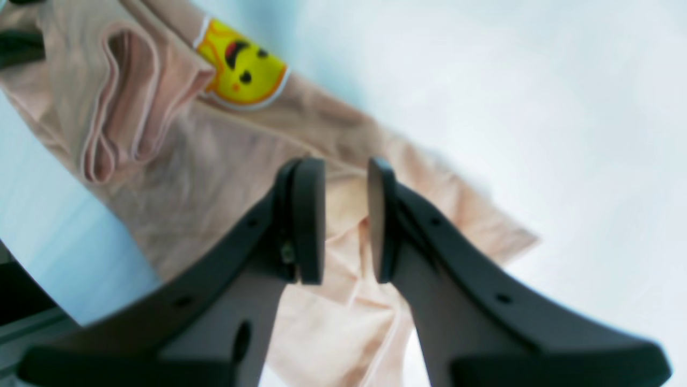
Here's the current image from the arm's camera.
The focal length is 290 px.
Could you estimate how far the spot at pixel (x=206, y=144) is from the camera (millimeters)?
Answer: Depth: 217 mm.
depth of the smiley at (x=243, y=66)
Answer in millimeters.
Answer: That's 220 mm.
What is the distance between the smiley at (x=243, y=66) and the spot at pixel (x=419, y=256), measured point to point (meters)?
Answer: Around 0.205 m.
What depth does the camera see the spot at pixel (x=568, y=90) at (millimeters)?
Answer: The camera is 208 mm from the spot at pixel (x=568, y=90).
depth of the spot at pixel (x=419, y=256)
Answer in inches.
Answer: 3.0 in or so.
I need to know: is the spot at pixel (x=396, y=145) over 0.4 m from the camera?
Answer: Nope
